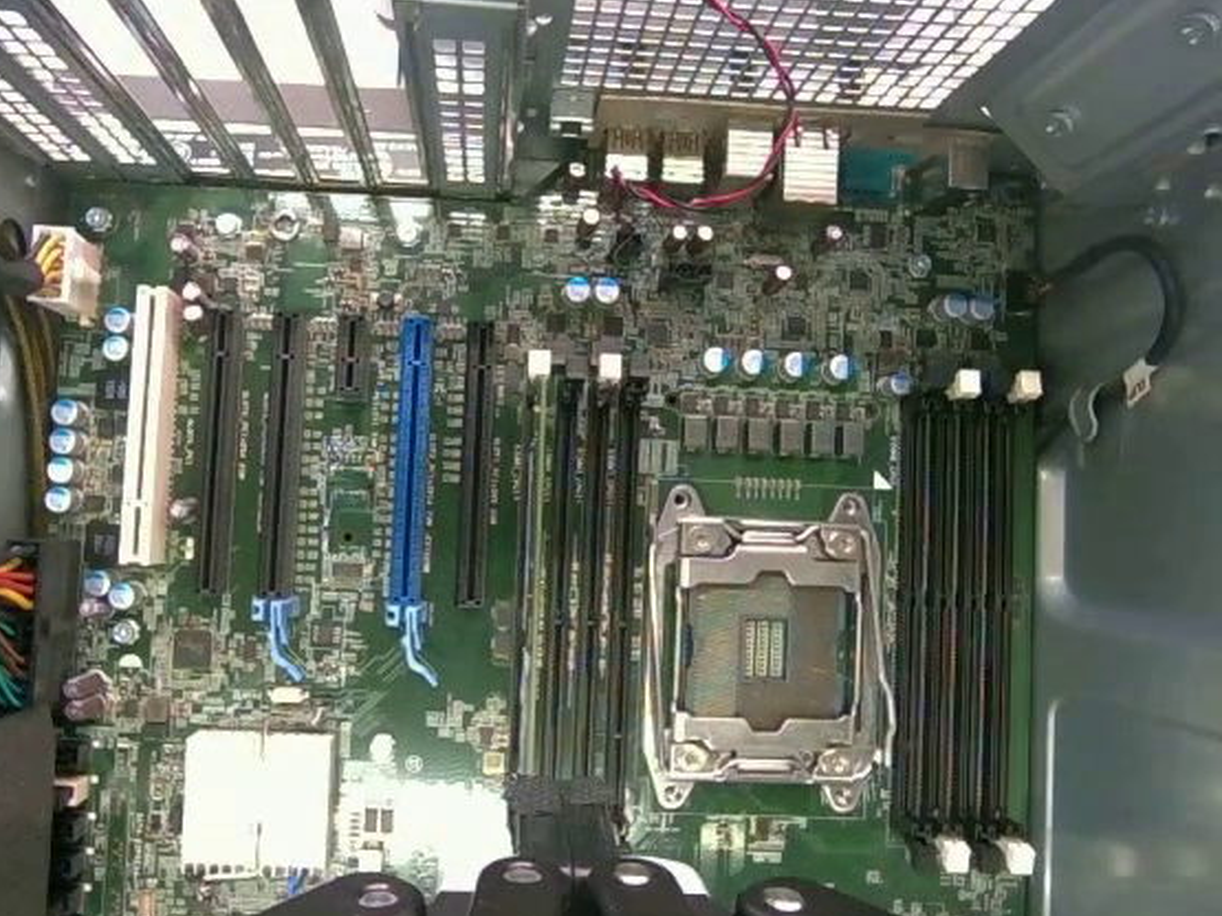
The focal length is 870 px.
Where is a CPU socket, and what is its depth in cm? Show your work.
Position in the image: (765, 630)
Edge pixels: (766, 783), (772, 521)
Apparent size = √((772 − 766)² + (783 − 521)²) = 262 px
Actual size ≈ 8.4 cm
Distance = focal length × actual size ÷ apparent size = 870 × 8.4 ÷ 262 = 27.9 cm
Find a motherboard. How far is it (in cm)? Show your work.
Position in the image: (461, 503)
Edge pixels: (86, 566), (1029, 569)
Apparent size = √((1029 − 86)² + (569 − 566)²) = 943 px
Actual size ≈ 30.7 cm
Distance = focal length × actual size ÷ apparent size = 870 × 30.7 ÷ 943 = 28.3 cm
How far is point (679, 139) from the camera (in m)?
0.27
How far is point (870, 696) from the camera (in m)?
0.28
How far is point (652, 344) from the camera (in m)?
0.29
